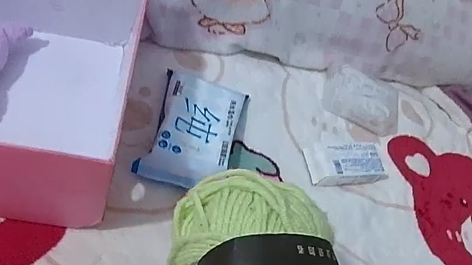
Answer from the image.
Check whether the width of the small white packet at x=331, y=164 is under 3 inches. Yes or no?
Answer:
Yes
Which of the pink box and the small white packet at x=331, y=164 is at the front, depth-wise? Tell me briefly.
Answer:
The pink box is the nearer one.
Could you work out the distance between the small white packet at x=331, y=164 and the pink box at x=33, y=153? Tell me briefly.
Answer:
Around 11.3 inches, point to point.
